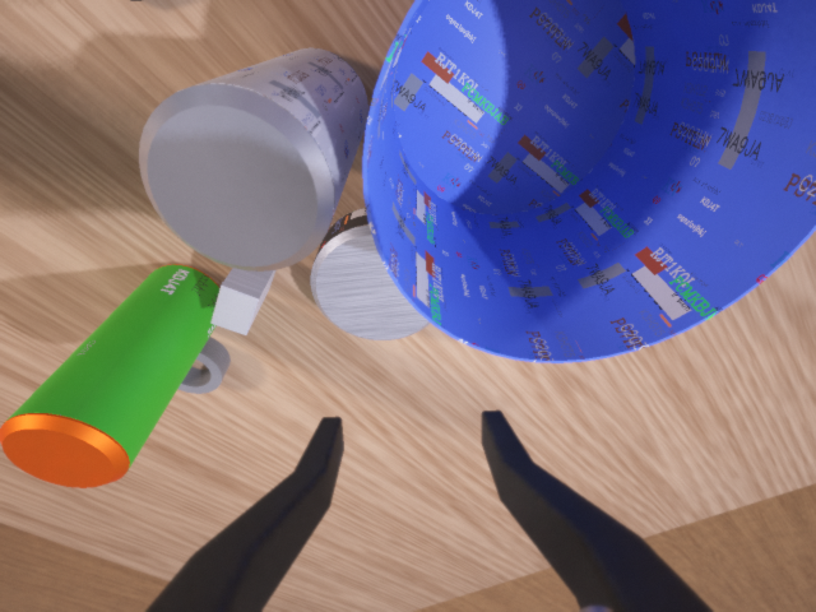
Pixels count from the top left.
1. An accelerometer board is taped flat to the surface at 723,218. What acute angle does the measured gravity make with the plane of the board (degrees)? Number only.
1
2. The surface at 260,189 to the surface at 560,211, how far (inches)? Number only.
7.1
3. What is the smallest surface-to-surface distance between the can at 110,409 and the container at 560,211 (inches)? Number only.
5.9
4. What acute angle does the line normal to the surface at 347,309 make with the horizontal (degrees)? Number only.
90
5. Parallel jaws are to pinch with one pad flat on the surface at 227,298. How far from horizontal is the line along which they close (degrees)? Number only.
90
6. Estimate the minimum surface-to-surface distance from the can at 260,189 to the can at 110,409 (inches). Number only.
4.4
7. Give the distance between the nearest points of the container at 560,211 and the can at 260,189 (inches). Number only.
0.3
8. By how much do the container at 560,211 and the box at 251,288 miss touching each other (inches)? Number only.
4.1
